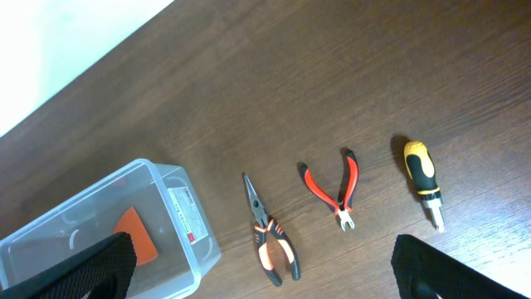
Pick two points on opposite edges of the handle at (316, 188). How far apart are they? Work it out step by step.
Real size ~ 8.2 cm
Opposite edges: (300, 168), (337, 214)
Size in the image = sqrt((337 - 300)**2 + (214 - 168)**2) = 59 px
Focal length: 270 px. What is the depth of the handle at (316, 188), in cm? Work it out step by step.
Depth = focal length * real size / size in the image = 270 * 8.2 / 59 = 37.5 cm
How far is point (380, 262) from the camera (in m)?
0.363
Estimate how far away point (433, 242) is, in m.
0.348
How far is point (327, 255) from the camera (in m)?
0.381
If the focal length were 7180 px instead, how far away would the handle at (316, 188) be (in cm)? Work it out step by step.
Depth = focal length * real size / size in the image = 7180 * 8.2 / 59 = 997.9 cm
